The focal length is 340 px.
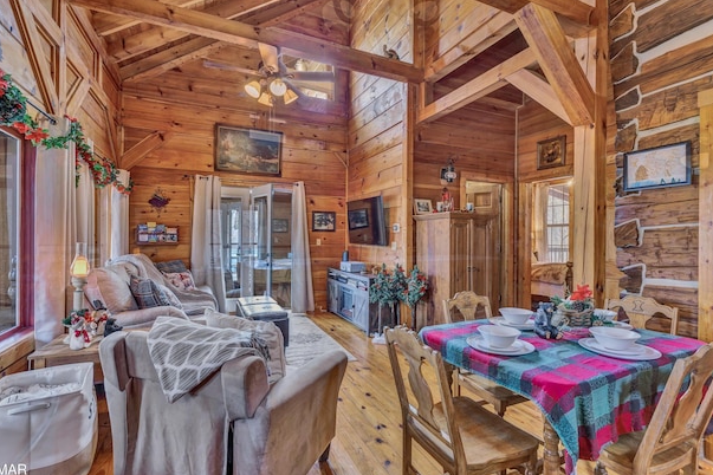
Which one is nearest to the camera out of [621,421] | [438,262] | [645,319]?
[621,421]

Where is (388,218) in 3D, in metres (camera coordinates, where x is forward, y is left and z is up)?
(5.11, -0.47, 0.29)

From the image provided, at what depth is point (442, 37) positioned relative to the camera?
4.29 metres

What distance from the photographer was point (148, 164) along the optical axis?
5286mm

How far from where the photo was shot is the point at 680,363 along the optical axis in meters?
1.24

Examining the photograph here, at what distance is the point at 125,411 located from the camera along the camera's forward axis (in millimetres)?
1713

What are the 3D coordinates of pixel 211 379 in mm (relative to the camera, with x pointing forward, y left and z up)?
(1501, 641, -627)

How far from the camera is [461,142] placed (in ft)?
16.3

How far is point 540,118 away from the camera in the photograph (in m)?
4.84

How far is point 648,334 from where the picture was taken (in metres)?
1.95

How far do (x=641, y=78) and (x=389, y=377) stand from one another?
3.18m

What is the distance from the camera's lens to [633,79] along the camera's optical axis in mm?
2576

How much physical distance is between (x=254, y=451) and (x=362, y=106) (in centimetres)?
563

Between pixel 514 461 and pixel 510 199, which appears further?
pixel 510 199

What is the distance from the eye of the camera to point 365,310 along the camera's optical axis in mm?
4829

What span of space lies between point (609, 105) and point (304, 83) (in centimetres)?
513

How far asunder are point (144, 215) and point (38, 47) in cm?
307

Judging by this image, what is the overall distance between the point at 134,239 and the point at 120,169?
3.42 feet

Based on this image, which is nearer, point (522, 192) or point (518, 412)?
point (518, 412)

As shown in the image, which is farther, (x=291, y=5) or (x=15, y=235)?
(x=291, y=5)

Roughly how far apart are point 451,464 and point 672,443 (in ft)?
2.97

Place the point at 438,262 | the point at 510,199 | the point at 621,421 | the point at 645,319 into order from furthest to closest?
the point at 510,199, the point at 438,262, the point at 645,319, the point at 621,421

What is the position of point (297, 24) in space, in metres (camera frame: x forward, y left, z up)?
(6.10, 1.05, 3.77)
